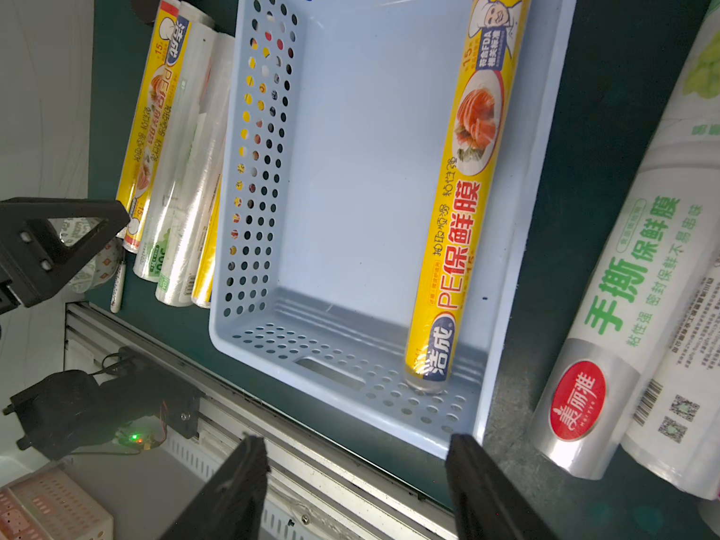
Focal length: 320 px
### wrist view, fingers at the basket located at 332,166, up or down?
up

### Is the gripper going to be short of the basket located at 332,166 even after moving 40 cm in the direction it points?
no

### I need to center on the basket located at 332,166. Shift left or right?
left

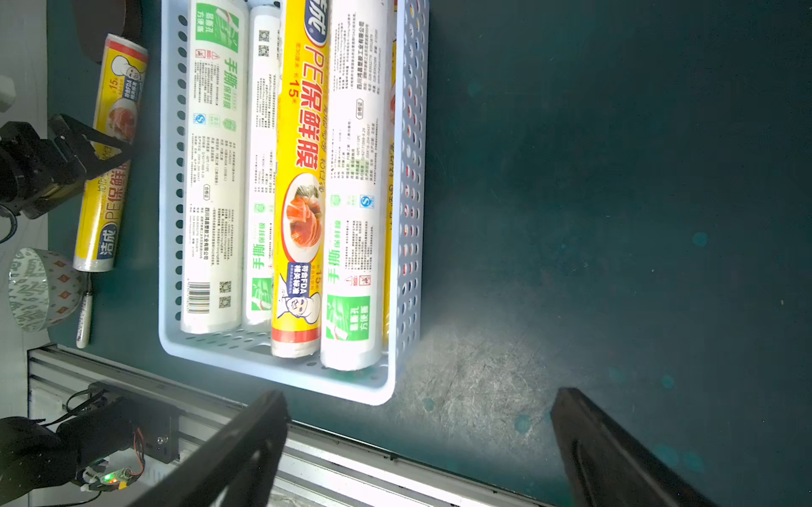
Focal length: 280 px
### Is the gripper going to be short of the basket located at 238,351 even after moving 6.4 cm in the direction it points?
yes

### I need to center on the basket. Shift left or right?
left

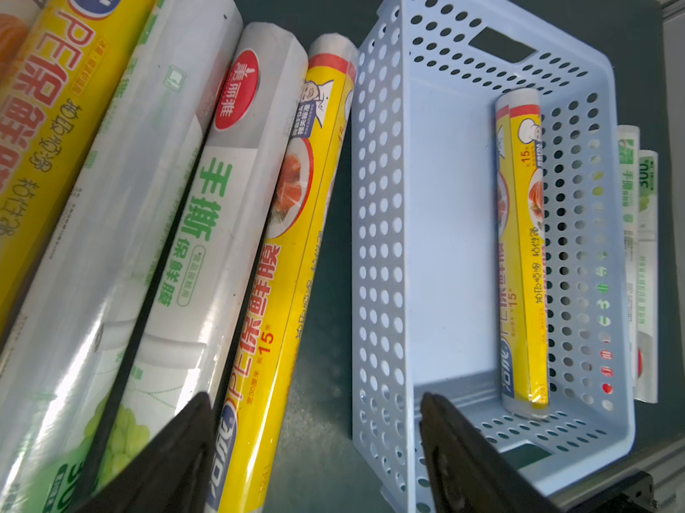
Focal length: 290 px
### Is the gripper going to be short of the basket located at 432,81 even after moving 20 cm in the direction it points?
yes

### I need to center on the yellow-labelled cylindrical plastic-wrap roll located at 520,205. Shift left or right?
right

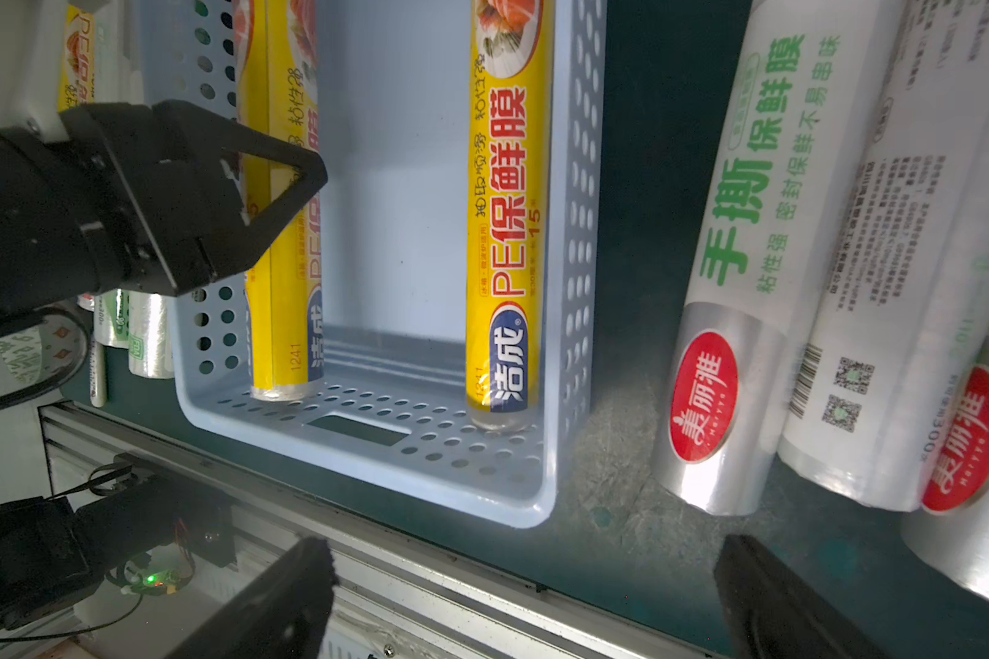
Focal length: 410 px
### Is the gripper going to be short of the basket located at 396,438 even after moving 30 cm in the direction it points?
no

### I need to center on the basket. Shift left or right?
left

